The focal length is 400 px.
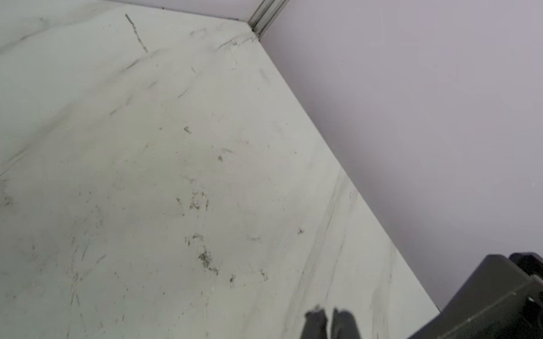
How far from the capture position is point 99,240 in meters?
0.408

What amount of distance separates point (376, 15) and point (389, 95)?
0.465 ft

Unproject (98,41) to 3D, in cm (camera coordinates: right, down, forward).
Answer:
(-21.8, -15.9, 54.1)

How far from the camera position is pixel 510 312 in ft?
0.527

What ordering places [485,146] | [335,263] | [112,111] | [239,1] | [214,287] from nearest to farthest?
1. [214,287]
2. [112,111]
3. [335,263]
4. [485,146]
5. [239,1]

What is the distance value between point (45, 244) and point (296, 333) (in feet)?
0.869

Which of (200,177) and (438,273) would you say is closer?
(200,177)

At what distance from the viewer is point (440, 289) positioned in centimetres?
72.1

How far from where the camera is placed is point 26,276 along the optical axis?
0.361 metres

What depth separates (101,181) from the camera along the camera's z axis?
0.441m

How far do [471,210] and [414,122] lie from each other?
0.173 metres

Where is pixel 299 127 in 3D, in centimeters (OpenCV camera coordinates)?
(5.5, -7.3, 71.7)

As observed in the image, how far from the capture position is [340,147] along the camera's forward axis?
79.3 cm

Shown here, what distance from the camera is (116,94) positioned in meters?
0.510

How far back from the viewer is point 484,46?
59.2 centimetres

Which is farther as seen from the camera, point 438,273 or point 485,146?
point 438,273

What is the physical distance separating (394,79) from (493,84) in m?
0.173

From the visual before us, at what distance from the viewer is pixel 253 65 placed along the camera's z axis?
73.6 cm

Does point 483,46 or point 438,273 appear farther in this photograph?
point 438,273

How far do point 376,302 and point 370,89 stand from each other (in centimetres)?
35.1

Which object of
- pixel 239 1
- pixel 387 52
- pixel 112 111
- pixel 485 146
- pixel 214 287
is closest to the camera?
pixel 214 287

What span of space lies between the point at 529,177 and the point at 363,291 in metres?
0.318

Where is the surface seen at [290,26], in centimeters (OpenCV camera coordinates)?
(4.3, -28.3, 81.1)
